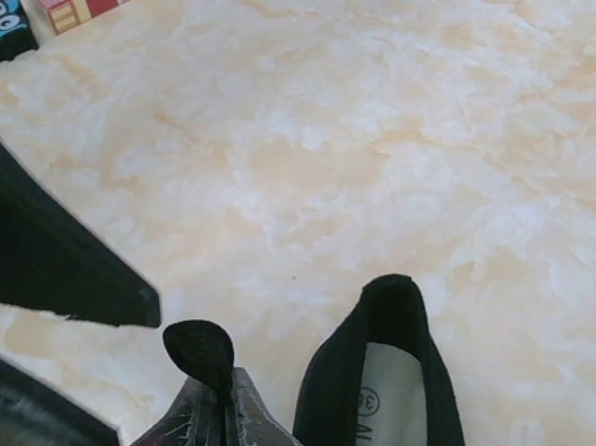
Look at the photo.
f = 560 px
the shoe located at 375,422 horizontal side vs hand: right
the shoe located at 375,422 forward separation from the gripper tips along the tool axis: 21 mm
